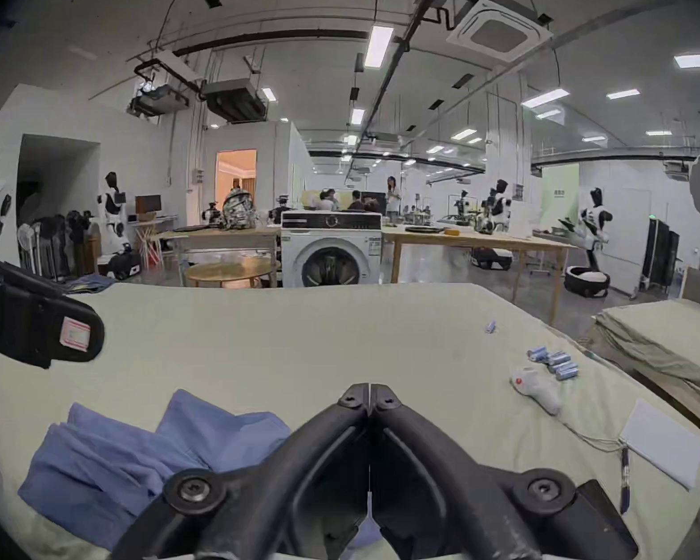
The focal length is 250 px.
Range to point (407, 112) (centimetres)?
752.5 cm.

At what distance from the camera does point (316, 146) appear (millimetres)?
7913 mm.

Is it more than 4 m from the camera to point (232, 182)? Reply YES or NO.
YES.

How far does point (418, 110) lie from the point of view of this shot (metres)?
7.449 m.

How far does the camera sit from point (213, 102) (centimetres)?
402.4 cm.

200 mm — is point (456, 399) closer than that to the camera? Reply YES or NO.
NO.

